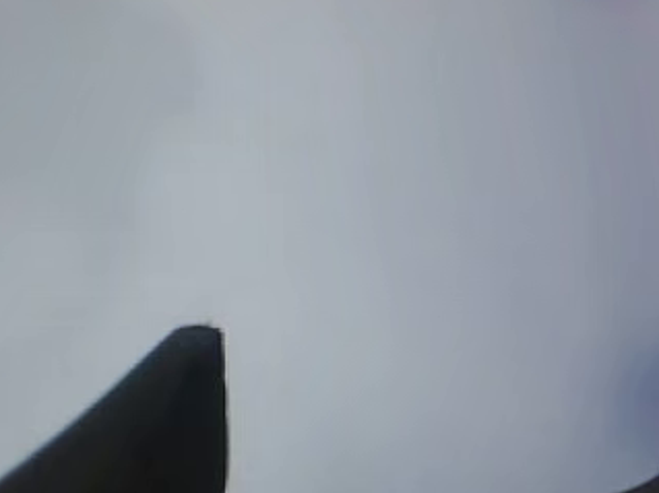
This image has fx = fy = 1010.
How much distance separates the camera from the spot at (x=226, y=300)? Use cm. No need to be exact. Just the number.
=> 32
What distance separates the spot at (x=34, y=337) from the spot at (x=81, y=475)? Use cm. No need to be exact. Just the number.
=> 24
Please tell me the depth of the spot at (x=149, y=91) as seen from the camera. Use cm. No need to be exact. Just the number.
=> 31
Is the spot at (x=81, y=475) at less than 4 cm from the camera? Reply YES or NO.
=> NO
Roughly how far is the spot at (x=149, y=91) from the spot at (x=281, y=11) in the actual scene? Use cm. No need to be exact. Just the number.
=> 5
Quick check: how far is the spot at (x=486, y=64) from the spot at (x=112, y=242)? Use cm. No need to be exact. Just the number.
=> 12
